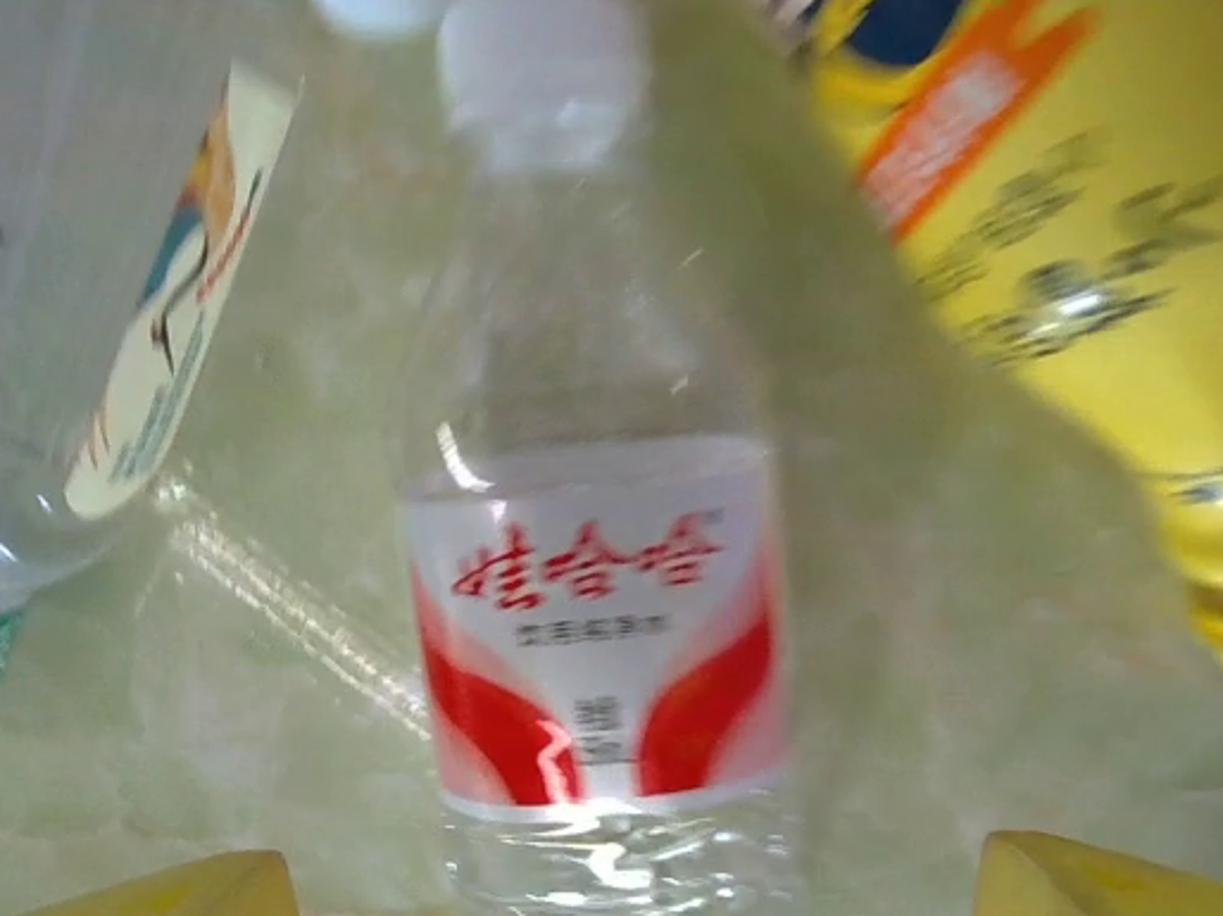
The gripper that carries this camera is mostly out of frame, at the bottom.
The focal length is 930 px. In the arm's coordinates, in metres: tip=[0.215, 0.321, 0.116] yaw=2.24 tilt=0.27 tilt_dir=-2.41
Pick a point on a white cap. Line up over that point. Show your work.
White cap: at (550, 46)
Going straight down, the gripper lands at: (637, 736)
Gap right in the picture ≈ -0.011 m
Gap up in the picture ≈ 0.101 m
Picture right, in the arm's axes = (cos(yaw), sin(yaw)) = (cos(2.24), sin(2.24)) = (-0.620, 0.784)
Picture up, in the arm's axes = (-sin(yaw), cos(yaw)) = (-0.784, -0.620)
Move = gap right * picture right + gap up * picture up = -0.011 * (-0.620, 0.784) + 0.101 * (-0.784, -0.620) = (-0.072, -0.071) m
Goal = tip + move = (0.215, 0.321) + (-0.072, -0.071) = (0.143, 0.250) m
Length of the move = sqrt((-0.072)^2 + (-0.071)^2) = 0.101 m
Lined up before the move (within 0.02 m)? 0.101 >= 0.02, so no
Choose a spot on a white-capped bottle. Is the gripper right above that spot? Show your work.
White-capped bottle: at (588, 460)
Going straight down, the gripper lands at: (637, 736)
Gap right in the picture ≈ -0.006 m
Gap up in the picture ≈ 0.039 m
Picture right, in the arm's axes = (cos(yaw), sin(yaw)) = (cos(2.24), sin(2.24)) = (-0.620, 0.784)
Picture up, in the arm's axes = (-sin(yaw), cos(yaw)) = (-0.784, -0.620)
Move = gap right * picture right + gap up * picture up = -0.006 * (-0.620, 0.784) + 0.039 * (-0.784, -0.620) = (-0.027, -0.029) m
Goal = tip + move = (0.215, 0.321) + (-0.027, -0.029) = (0.188, 0.292) m
Length of the move = sqrt((-0.027)^2 + (-0.029)^2) = 0.040 m
Lined up (within 0.02 m)? 0.040 >= 0.02, so no
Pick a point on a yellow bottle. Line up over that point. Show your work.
Yellow bottle: at (1112, 151)
Going straight down, the gripper lands at: (637, 736)
Gap right in the picture ≈ 0.061 m
Gap up in the picture ≈ 0.078 m
Picture right, in the arm's axes = (cos(yaw), sin(yaw)) = (cos(2.24), sin(2.24)) = (-0.620, 0.784)
Picture up, in the arm's axes = (-sin(yaw), cos(yaw)) = (-0.784, -0.620)
Move = gap right * picture right + gap up * picture up = 0.061 * (-0.620, 0.784) + 0.078 * (-0.784, -0.620) = (-0.099, -0.001) m
Goal = tip + move = (0.215, 0.321) + (-0.099, -0.001) = (0.116, 0.320) m
Length of the move = sqrt((-0.099)^2 + (-0.001)^2) = 0.099 m
Lined up before the move (within 0.02 m)? 0.099 >= 0.02, so no
